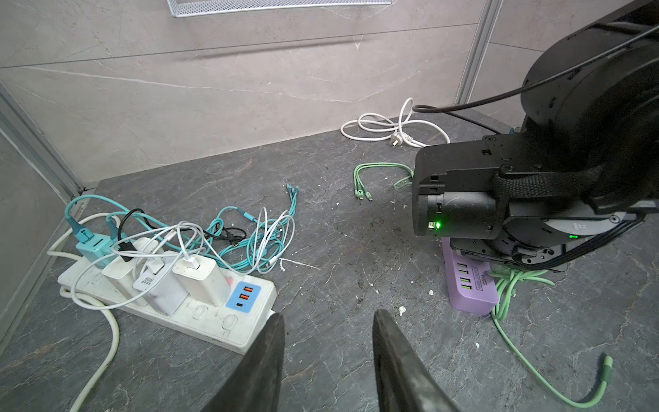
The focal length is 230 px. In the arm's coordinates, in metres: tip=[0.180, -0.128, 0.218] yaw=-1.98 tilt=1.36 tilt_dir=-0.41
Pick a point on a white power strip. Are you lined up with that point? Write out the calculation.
White power strip: pixel (199, 318)
Where the gripper would land if it went straight down: below the image
Error right in the image: about -0.155 m
Error up in the image: about 0.090 m
Image right, in the arm's axes = (cos(yaw), sin(yaw)) = (cos(-1.98), sin(-1.98)) = (-0.398, -0.917)
Image up, in the arm's axes = (-sin(yaw), cos(yaw)) = (0.917, -0.398)
Move = error right * image right + error up * image up = -0.155 * (-0.398, -0.917) + 0.090 * (0.917, -0.398) = (0.144, 0.106) m
Goal = tip + move = (0.180, -0.128) + (0.144, 0.106) = (0.324, -0.022) m
Distance to move = sqrt(0.144^2 + 0.106^2) = 0.179 m
Lined up (within 0.02 m)? 0.179 >= 0.02, so no
